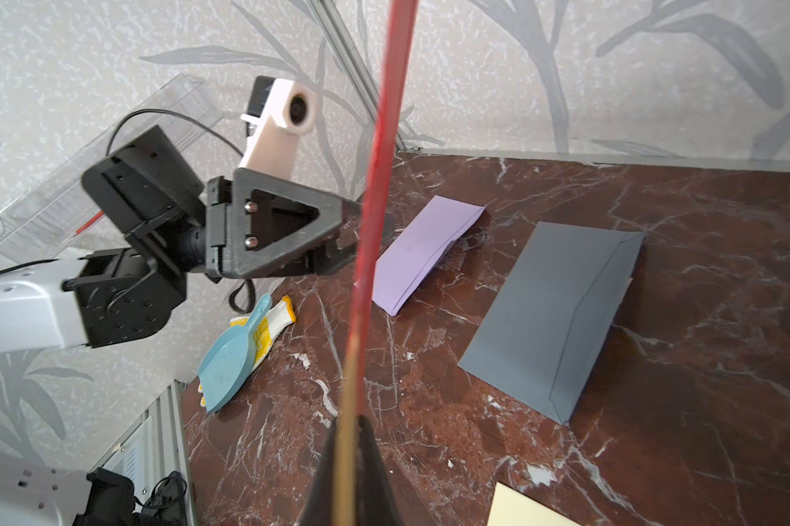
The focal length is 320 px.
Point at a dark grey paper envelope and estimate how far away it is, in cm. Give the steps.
Pixel: (534, 347)
Endpoints: (511, 395), (603, 229)
Apparent size = sqrt((603 - 511)**2 + (395 - 229)**2) = 190 px
True size ~ 21.8 cm
Distance from the camera = focal length * true size / apparent size = 320 * 21.8 / 190 = 36.7 cm
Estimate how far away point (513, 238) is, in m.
0.448
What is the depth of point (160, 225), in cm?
26.3
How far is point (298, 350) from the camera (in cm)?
54.3
